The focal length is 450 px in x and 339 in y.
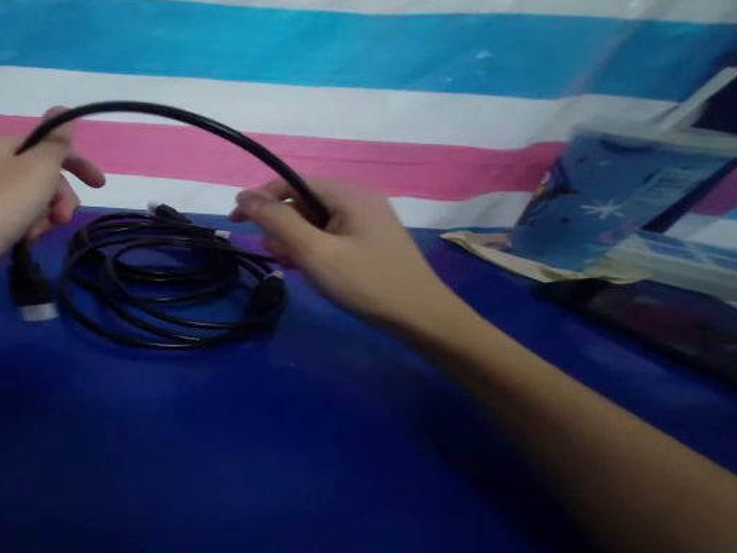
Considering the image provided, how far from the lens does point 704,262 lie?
0.571m

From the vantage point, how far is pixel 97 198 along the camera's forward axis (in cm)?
36.6

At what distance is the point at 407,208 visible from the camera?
55.7 cm

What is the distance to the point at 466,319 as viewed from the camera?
22.5cm
